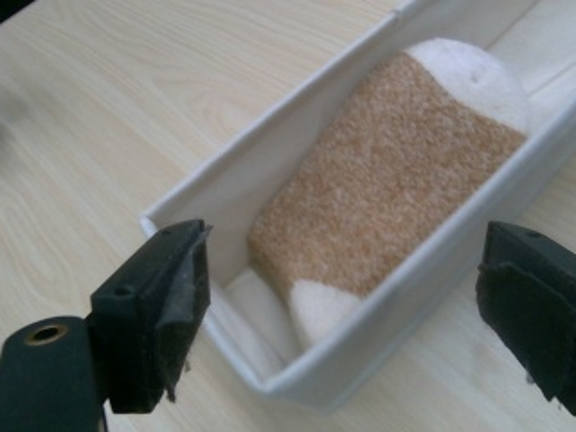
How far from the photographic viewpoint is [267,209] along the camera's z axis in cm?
23.3

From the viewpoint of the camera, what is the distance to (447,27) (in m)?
0.256

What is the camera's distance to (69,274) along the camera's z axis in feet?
1.017

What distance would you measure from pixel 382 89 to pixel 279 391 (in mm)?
166

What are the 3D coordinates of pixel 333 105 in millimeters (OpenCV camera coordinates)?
(27, -64, 225)

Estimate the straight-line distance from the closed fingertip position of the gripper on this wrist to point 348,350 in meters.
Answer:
0.077

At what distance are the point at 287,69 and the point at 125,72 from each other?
17.7 cm

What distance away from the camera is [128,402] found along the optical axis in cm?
7.0

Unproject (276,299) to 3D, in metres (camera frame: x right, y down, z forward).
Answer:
(-0.007, 0.053, 0.250)

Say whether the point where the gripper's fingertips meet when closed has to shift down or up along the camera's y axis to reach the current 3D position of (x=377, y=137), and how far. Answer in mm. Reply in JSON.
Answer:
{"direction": "up", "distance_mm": 52}

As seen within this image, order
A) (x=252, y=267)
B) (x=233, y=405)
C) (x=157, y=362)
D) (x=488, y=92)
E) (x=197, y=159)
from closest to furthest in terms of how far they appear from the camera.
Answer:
(x=157, y=362) → (x=488, y=92) → (x=233, y=405) → (x=252, y=267) → (x=197, y=159)

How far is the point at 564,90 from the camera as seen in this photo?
273 millimetres

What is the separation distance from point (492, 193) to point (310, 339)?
10.5 centimetres

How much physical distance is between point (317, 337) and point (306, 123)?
4.54 inches

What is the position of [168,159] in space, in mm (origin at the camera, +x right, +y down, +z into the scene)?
(-102, -49, 340)

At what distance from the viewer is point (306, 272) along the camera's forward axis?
0.645 feet

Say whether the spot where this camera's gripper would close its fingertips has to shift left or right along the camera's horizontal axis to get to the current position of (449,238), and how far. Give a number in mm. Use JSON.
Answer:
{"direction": "right", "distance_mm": 56}

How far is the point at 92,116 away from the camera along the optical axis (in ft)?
1.284

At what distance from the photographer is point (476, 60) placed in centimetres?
21.2

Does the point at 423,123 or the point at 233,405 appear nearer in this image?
the point at 423,123

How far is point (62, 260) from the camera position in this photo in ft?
1.044

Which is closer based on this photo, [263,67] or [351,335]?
[351,335]

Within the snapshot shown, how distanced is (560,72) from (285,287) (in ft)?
0.861

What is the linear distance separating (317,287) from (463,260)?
85 millimetres

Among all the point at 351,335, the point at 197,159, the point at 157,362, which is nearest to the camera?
the point at 157,362

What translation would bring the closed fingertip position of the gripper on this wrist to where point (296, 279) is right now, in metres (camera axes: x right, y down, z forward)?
(-0.010, 0.024, 0.086)

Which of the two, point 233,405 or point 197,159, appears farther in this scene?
point 197,159
